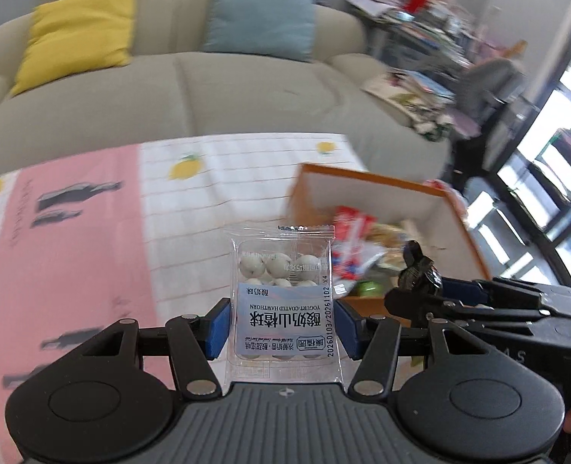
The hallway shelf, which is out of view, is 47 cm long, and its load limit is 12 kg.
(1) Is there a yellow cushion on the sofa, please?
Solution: Yes, there is.
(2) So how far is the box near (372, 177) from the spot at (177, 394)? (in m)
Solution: Approx. 0.420 m
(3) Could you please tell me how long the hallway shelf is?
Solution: The hallway shelf is 47 cm long.
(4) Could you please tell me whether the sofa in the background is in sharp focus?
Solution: No, it's blurry.
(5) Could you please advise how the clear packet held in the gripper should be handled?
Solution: Gently, without squeezing it hard.
